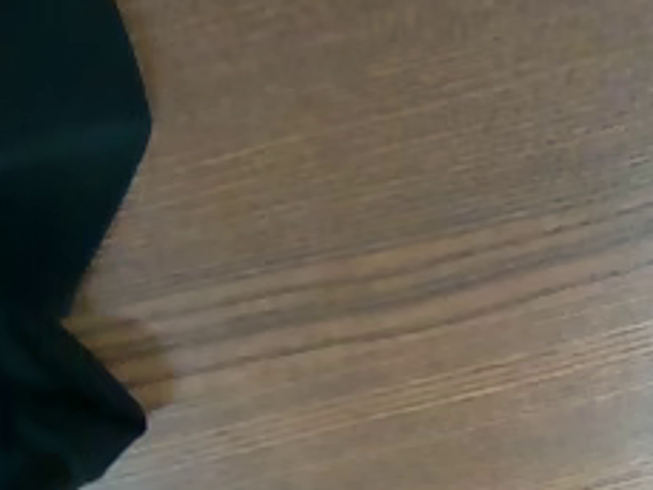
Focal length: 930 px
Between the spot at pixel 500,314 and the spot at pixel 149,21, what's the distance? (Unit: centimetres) About 13.6 cm.
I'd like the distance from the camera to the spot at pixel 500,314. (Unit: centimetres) About 29.7 cm.
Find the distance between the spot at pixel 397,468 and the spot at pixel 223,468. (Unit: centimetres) About 5.9 cm.
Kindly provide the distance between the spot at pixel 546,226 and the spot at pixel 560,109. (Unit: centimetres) About 3.7 cm.
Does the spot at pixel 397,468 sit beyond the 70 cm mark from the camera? No.
